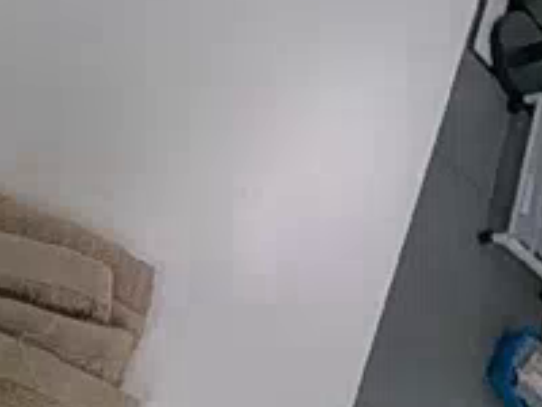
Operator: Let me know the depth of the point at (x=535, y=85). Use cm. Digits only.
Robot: 220.2
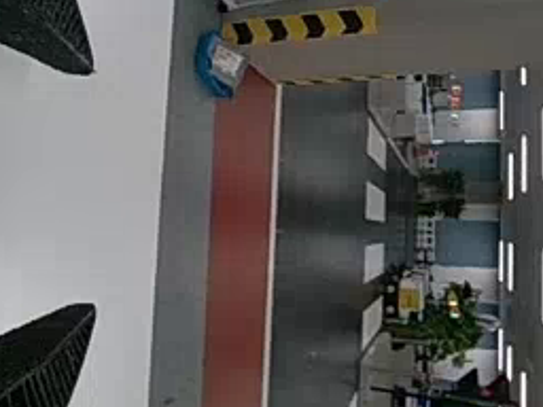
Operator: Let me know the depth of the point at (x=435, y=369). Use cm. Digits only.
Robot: 900.2
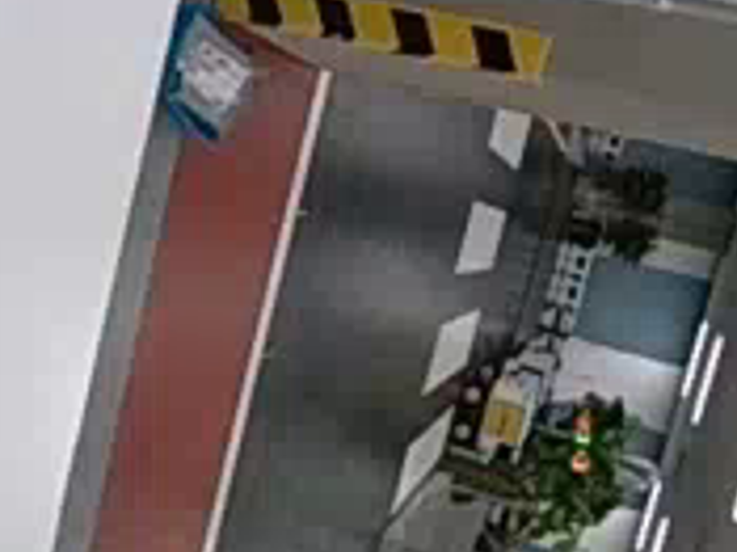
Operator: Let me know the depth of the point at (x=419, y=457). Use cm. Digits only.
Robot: 741.9
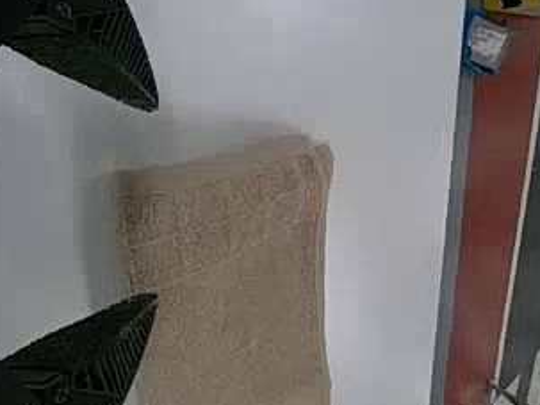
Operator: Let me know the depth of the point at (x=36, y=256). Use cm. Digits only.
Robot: 21.6
